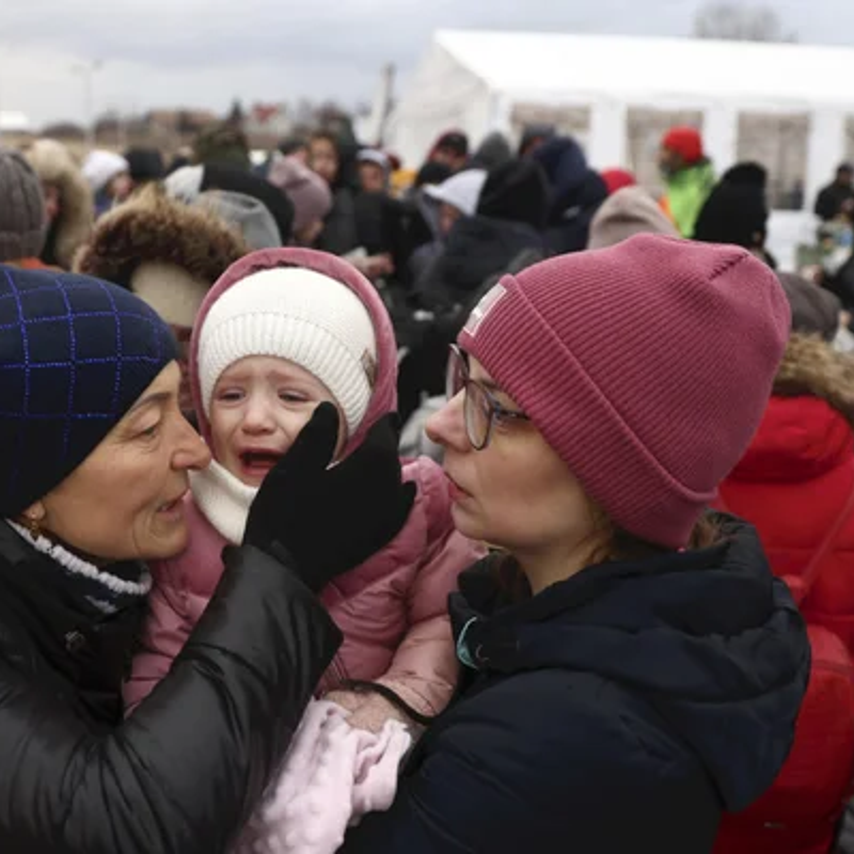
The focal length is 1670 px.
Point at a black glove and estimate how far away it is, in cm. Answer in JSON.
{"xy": [331, 500], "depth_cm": 144.7}
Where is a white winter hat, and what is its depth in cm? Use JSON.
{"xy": [293, 334], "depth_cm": 163.4}
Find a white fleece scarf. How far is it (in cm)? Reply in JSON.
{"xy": [88, 573], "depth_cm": 144.5}
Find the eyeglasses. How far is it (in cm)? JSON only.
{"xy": [477, 402], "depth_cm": 139.4}
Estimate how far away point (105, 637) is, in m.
1.456
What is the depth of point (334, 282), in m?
1.701
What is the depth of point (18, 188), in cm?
244.1
